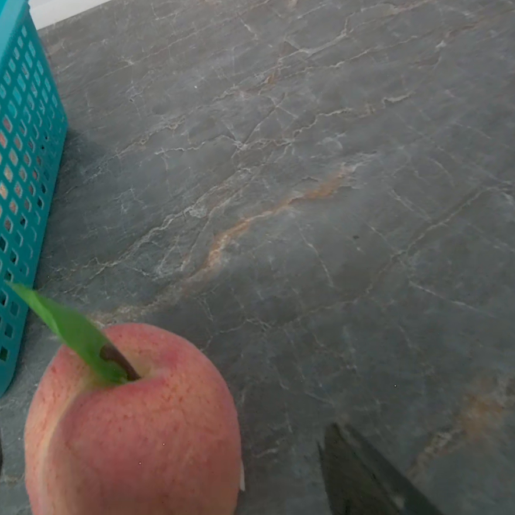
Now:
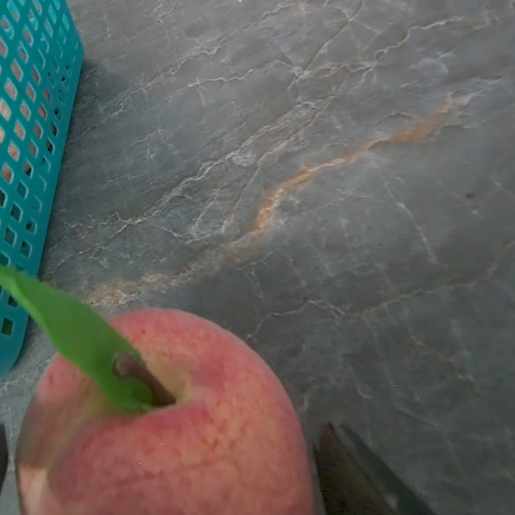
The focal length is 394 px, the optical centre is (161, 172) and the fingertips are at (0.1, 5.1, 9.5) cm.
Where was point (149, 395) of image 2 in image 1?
[124, 374]
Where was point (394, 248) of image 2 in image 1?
[305, 277]
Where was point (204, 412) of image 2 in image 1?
[162, 380]
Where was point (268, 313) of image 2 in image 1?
[215, 331]
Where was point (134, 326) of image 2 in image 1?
[113, 333]
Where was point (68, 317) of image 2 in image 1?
[70, 321]
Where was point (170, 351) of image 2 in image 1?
[139, 348]
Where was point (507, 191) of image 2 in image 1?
[379, 233]
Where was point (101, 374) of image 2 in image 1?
[92, 359]
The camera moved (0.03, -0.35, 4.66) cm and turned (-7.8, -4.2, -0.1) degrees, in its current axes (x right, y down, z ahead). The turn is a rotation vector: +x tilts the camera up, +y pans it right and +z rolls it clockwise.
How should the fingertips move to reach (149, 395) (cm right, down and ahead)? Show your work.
In image 1: (124, 374)
Lens distortion: small
Without the rotation = (124, 374) rotated by (7.8, 4.2, 0.1) degrees = (154, 310)
Parallax in y = 310 - 395 = -85 px
Pixels from centre = 310 - 172 = 138 px
Depth = (focal length * move down - pixels from centre * move ahead) / parallax = (394 * (-0.35) - 138 * 4.66) / (-85) = (-137.9 - 643.08) / (-85) = -780.98 / (-85) = 9.2 cm
Right of the camera ≈ -0.3 cm
Down from the camera ≈ 4.9 cm
From the fingertips = (right, down, depth) - fingertips = (-0.3, 4.9, 9.2) - (0.1, 5.1, 9.5) = (-0.4, -0.2, -0.3) cm
Between the fingers? yes
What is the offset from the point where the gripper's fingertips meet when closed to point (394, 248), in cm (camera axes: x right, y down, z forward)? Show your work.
In image 1: (305, 277)
Lens distortion: small
Without the rotation = (305, 277) rotated by (7.8, 4.2, 0.1) degrees = (334, 224)
Parallax in x = 334 - 394 = -60 px
Pixels from centre = 334 - 161 = 173 px
Depth = (focal length * move right - pixels from centre * move ahead) / parallax = (394 * 0.03 - 173 * 4.66) / (-60) = (11.82 - 806.18) / (-60) = -794.36 / (-60) = 13.2 cm
Right of the camera = (x - centre x) * depth / focal length = (394 - 161) * 13.2 / 394 = 7.8 cm
Down from the camera = (y - centre y) * depth / focal length = (248 - 172) * 13.2 / 394 = 2.5 cm
From the fingertips = (right, down, depth) - fingertips = (7.8, 2.5, 13.2) - (0.1, 5.1, 9.5) = (7.7, -2.6, 3.7) cm
Between the fingers? no
